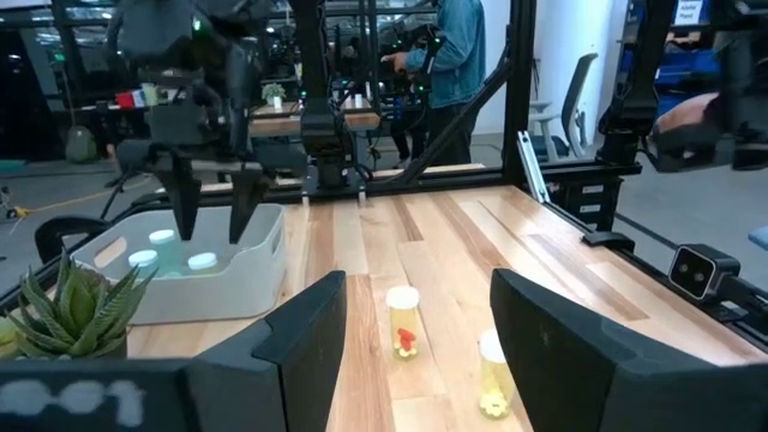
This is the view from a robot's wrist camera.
### Which object has less sideways clearance from the picture's right border, the pill bottle at pixel (497, 394) or the plant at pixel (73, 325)?
the pill bottle

### Suppose a hand presses on the camera-view left side of the plant and shoves it sideways; will the plant go away from the gripper or toward the gripper?
toward the gripper

### Trimming the image upward from its lower edge, which of the pill bottle at pixel (497, 394) or the plant is the last to be trimmed off?
the plant

